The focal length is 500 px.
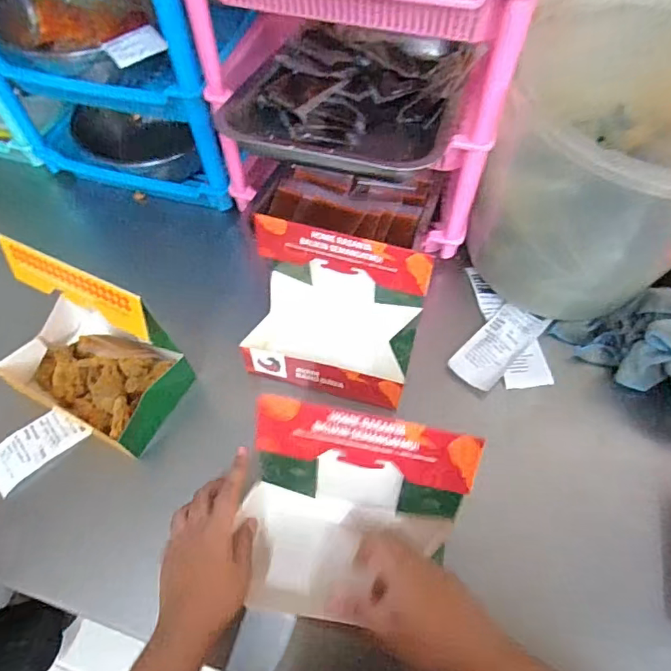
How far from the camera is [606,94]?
1.812 ft

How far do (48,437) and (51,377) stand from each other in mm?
65

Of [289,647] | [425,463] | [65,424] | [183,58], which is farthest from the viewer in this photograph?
[65,424]

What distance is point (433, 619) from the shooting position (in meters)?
0.357

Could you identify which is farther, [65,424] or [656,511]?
[65,424]

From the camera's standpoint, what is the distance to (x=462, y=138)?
473 millimetres

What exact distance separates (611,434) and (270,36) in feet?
1.883

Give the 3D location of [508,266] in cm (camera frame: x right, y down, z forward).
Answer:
(19.0, -7.6, 54.5)

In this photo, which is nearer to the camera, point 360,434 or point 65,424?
point 360,434

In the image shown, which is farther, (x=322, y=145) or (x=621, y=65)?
(x=621, y=65)

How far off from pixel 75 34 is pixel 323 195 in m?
0.356

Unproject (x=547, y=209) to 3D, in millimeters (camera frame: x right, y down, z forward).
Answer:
(207, -124, 488)

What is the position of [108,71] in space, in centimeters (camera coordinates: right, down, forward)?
(-26.9, -31.2, 58.5)

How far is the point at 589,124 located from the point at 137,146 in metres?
0.633

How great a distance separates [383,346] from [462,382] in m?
0.096

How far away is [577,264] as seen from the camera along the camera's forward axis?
50.8cm

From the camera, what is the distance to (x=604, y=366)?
55.1cm

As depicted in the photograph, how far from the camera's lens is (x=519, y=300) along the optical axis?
56.1 cm

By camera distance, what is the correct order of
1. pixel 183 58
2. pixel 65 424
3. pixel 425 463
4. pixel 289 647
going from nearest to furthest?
1. pixel 425 463
2. pixel 289 647
3. pixel 183 58
4. pixel 65 424

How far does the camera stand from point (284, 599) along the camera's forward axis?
452mm

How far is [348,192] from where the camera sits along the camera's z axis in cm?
61.4

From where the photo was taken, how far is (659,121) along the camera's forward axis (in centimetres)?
55.8

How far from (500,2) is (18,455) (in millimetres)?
615
